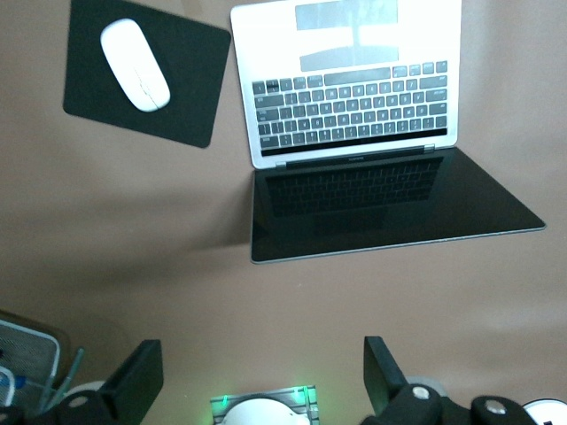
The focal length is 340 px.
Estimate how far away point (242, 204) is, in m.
0.53
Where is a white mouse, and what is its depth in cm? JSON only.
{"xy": [135, 66], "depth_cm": 44.1}
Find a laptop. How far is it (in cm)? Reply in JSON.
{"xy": [349, 81], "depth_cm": 47.3}
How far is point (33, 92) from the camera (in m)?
0.47
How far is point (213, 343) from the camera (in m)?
0.59
